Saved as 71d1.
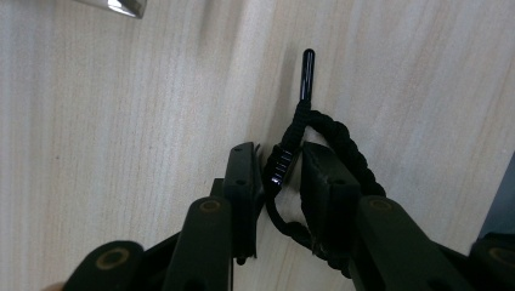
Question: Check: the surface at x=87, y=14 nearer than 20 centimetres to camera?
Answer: Yes.

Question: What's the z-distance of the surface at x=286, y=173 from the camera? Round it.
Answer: That's 9 centimetres.

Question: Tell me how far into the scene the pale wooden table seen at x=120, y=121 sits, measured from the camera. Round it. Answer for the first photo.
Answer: About 11 centimetres.

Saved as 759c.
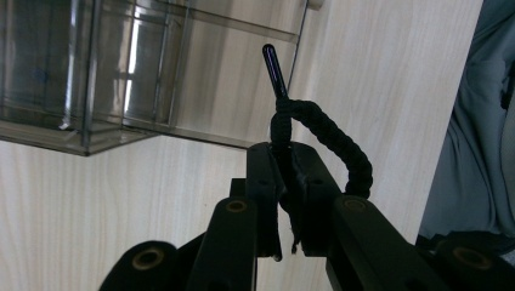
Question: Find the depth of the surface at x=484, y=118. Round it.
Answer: 26 centimetres or so.

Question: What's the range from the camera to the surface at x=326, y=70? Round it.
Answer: The camera is 21 centimetres from the surface at x=326, y=70.

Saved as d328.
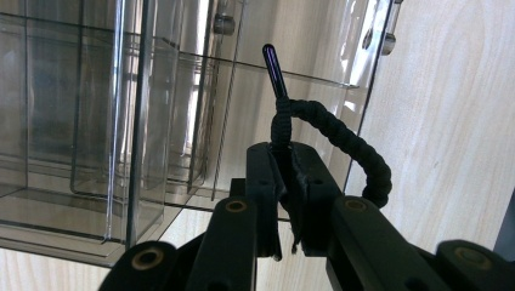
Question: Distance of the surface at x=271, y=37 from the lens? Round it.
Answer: Roughly 17 centimetres.

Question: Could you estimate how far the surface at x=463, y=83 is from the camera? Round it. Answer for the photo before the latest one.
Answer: Roughly 26 centimetres from the viewpoint.

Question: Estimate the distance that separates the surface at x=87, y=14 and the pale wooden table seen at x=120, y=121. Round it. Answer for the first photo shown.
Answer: My estimate is 4 centimetres.

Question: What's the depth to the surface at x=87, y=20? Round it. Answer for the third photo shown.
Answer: 18 centimetres from the camera.

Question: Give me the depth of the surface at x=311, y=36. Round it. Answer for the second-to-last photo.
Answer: It's 20 centimetres away.

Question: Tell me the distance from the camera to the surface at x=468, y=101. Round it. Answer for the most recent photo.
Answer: It's 18 centimetres away.

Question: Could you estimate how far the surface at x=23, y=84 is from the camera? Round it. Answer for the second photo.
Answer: I'd estimate 21 centimetres.

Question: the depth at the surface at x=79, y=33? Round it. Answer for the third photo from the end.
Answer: Its depth is about 10 centimetres.

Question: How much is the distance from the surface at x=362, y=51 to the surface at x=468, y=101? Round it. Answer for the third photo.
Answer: Close to 8 centimetres.

